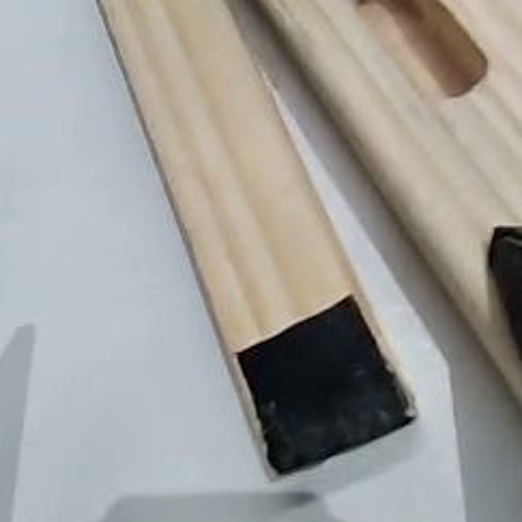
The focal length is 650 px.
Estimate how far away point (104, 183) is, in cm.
14.2
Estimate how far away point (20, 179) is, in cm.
14.7
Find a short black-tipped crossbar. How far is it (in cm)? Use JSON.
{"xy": [226, 187], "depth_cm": 12.3}
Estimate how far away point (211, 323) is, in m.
0.126
